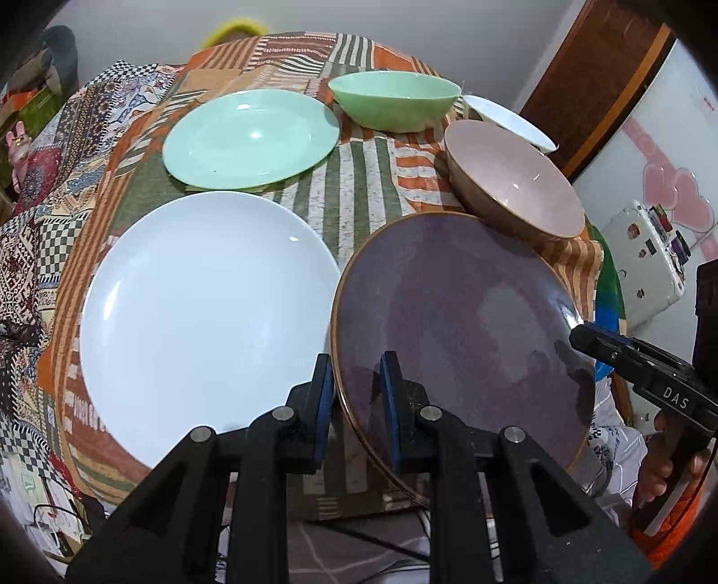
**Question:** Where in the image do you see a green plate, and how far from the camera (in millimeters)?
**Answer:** (249,137), 238 millimetres

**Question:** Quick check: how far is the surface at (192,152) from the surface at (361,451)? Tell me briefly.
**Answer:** Around 290 millimetres, point to point.

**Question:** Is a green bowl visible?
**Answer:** Yes

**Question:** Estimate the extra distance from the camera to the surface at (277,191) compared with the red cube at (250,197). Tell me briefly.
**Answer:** I don't see a red cube.

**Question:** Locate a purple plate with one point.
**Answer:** (458,324)

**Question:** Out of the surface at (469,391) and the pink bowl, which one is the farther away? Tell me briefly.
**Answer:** The pink bowl is farther.

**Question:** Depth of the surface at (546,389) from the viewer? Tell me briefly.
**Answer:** 145 millimetres or so.

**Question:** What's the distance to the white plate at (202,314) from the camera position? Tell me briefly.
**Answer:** Maybe 155 millimetres.

